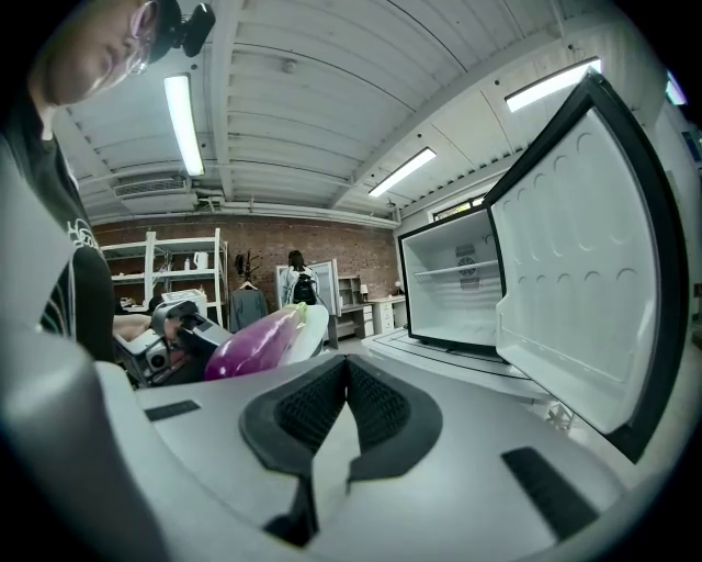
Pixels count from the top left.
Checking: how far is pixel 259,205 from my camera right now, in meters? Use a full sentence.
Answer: The range from the camera to pixel 259,205 is 2.504 m.
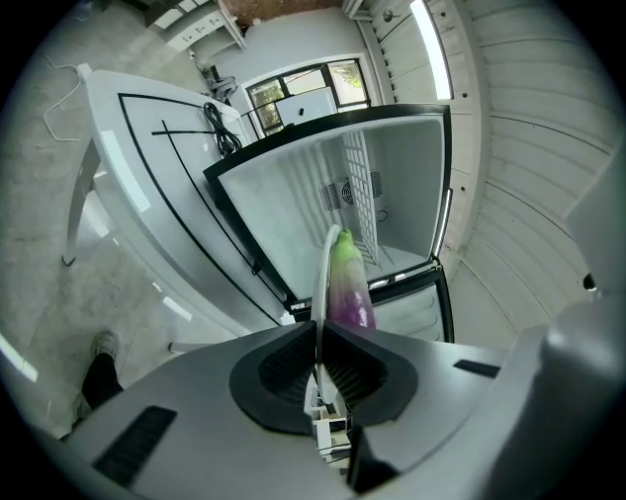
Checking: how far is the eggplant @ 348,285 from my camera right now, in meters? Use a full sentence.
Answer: The range from the camera to the eggplant @ 348,285 is 0.115 m.
